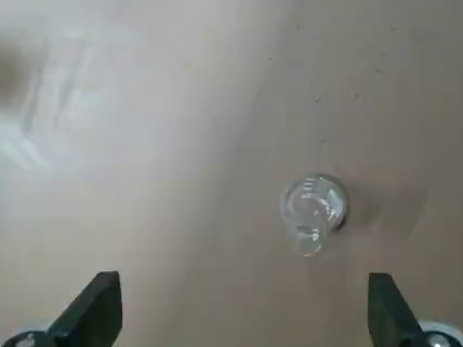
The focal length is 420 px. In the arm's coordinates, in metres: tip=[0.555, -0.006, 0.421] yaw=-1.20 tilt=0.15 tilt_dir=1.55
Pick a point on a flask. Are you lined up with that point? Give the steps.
Flask: at (313, 213)
Going straight down, the gripper lands at: (307, 152)
Error right in the image ≈ 0.008 m
Error up in the image ≈ -0.086 m
Image right, in the arm's axes = (cos(yaw), sin(yaw)) = (cos(-1.20), sin(-1.20)) = (0.362, -0.932)
Image up, in the arm's axes = (-sin(yaw), cos(yaw)) = (0.932, 0.362)
Move = error right * image right + error up * image up = 0.008 * (0.362, -0.932) + (-0.086) * (0.932, 0.362) = (-0.077, -0.039) m
Target = tip + move = (0.555, -0.006) + (-0.077, -0.039) = (0.478, -0.045) m
Distance to move = sqrt((-0.077)^2 + (-0.039)^2) = 0.086 m
Lined up (within 0.02 m)? 0.086 >= 0.02, so no
